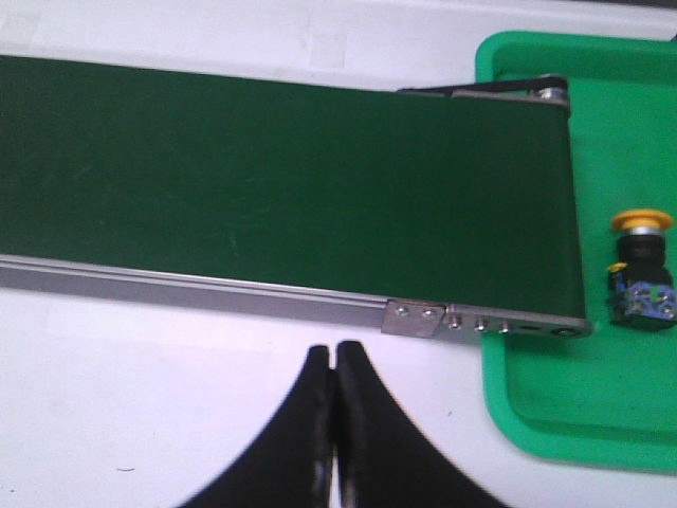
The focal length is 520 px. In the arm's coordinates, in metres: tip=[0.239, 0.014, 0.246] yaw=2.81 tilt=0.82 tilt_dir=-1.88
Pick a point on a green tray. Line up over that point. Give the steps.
Green tray: at (590, 399)
Going straight down, the gripper lands at: (358, 451)
Error right in the image ~ 0.148 m
Error up in the image ~ 0.034 m
Image right, in the arm's axes = (cos(yaw), sin(yaw)) = (cos(2.81), sin(2.81)) = (-0.946, 0.326)
Image up, in the arm's axes = (-sin(yaw), cos(yaw)) = (-0.326, -0.946)
Move = error right * image right + error up * image up = 0.148 * (-0.946, 0.326) + 0.034 * (-0.326, -0.946) = (-0.151, 0.016) m
Target = tip + move = (0.239, 0.014) + (-0.151, 0.016) = (0.088, 0.030) m
Length of the move = sqrt((-0.151)**2 + 0.016**2) = 0.152 m
Lined up before the move (within 0.02 m)? 0.152 >= 0.02, so no
